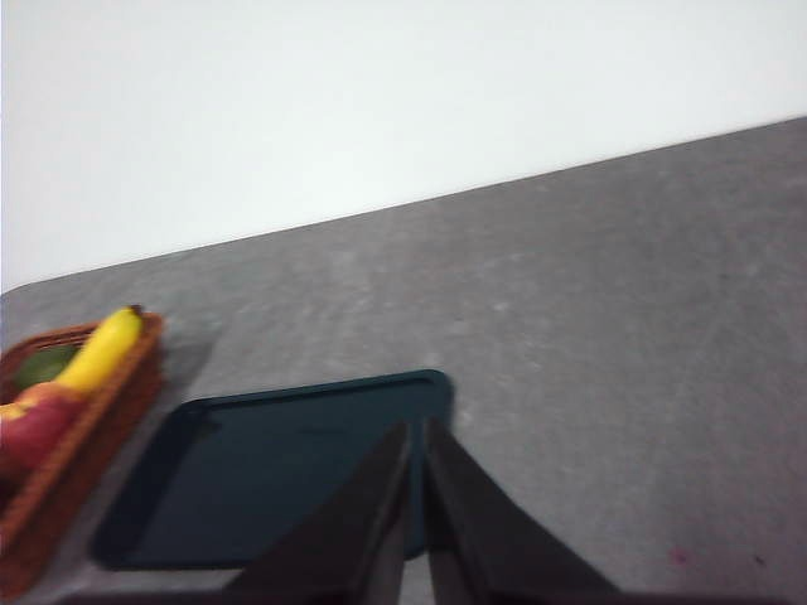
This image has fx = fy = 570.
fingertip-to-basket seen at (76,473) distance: 43.2 centimetres
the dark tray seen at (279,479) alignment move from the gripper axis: Left by 9.9 centimetres, down by 20.3 centimetres
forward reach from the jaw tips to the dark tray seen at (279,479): 24.0 centimetres
